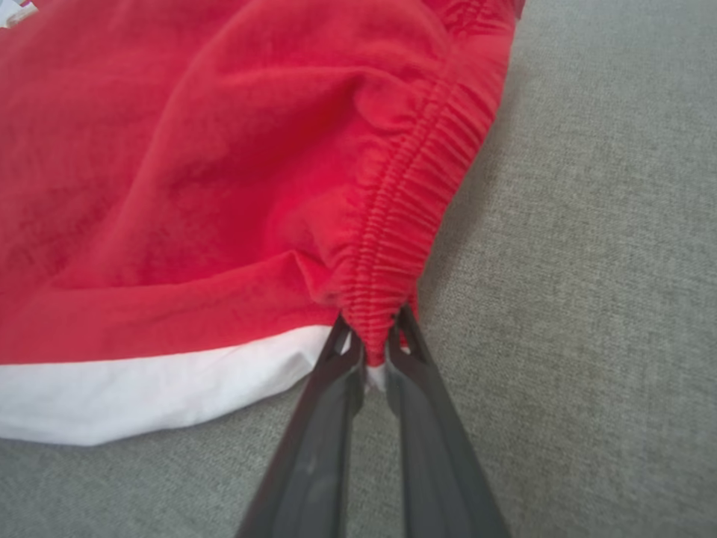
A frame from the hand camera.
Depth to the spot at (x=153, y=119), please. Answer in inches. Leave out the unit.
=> 5.2
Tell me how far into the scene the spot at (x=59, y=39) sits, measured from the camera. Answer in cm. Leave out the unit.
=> 13.7
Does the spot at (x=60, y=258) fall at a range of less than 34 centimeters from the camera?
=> yep
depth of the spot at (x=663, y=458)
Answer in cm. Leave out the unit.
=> 7.8
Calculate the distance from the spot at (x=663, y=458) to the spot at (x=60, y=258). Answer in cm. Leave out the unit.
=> 20.9
